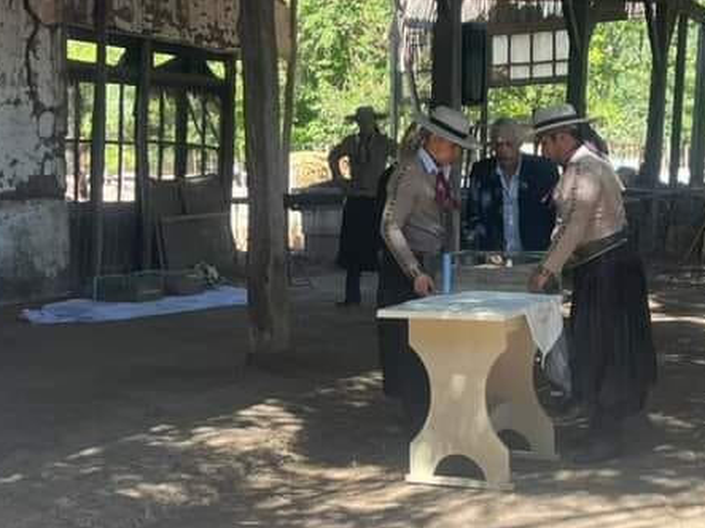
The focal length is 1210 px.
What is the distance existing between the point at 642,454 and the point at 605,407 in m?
0.32

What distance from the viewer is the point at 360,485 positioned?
5.40 metres

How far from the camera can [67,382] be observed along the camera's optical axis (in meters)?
7.12

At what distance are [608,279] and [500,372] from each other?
0.70m

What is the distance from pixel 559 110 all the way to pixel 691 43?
20.9m

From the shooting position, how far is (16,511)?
488 centimetres

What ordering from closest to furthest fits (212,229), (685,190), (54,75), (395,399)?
(395,399) < (54,75) < (212,229) < (685,190)

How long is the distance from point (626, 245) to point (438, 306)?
1.10 m

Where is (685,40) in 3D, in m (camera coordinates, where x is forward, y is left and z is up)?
(15.95, -4.47, 3.00)

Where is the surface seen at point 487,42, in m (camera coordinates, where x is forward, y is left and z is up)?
(10.62, -1.20, 1.97)

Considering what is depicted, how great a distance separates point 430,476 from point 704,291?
24.8ft

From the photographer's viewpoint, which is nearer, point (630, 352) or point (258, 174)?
point (630, 352)

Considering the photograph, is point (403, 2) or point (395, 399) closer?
point (395, 399)

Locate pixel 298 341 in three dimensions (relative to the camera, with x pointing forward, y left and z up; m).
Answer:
(8.67, 0.39, -0.55)

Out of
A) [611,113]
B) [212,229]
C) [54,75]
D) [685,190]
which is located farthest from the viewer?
[611,113]

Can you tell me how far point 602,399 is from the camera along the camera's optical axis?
5.69 m

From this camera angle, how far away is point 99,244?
35.7ft

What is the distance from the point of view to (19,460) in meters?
5.47

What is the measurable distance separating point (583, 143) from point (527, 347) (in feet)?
3.38

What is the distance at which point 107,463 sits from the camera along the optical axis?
18.1 feet

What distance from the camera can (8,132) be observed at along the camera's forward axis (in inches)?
390

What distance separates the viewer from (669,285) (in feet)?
41.6

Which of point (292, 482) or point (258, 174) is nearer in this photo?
point (292, 482)
